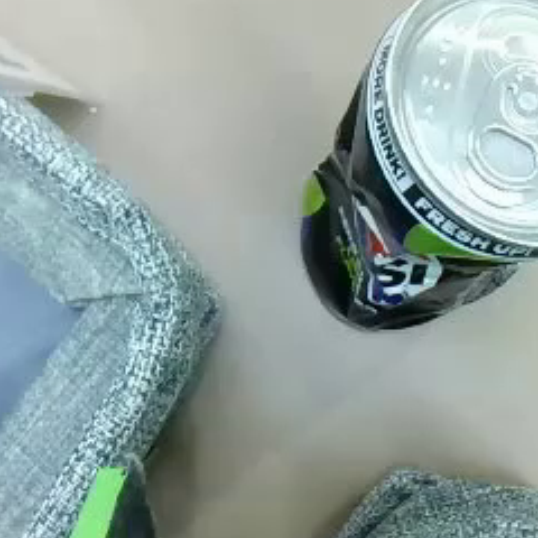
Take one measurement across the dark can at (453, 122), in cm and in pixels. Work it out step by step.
Physical span ≈ 4.9 cm
Edges: (399, 15), (524, 261)
Apparent span = sqrt((524 - 399)^2 + (261 - 15)^2) = 276 px
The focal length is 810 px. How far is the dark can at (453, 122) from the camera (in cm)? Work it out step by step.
Depth = focal length * physical span / apparent span = 810 * 4.9 / 276 = 14.4 cm
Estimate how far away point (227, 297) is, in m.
0.255
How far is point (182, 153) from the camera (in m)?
0.258
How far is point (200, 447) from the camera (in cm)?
24.8
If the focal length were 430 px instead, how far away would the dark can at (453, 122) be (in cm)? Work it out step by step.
Depth = focal length * physical span / apparent span = 430 * 4.9 / 276 = 7.6 cm
